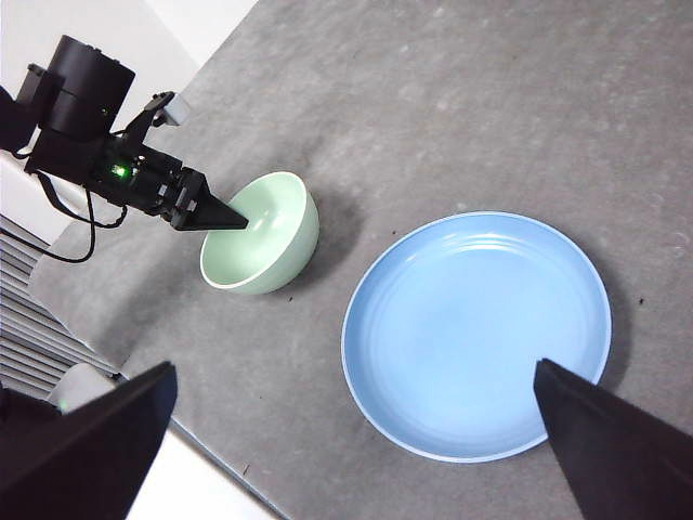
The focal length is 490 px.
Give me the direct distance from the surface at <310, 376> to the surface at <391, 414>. Around 9.2 cm, point to point.
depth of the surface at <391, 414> Estimated at 35.9 cm.
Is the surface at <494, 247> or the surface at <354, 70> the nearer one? the surface at <494, 247>
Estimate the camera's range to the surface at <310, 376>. It's about 42.2 cm away.
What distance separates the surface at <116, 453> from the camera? The depth is 9.7 cm.
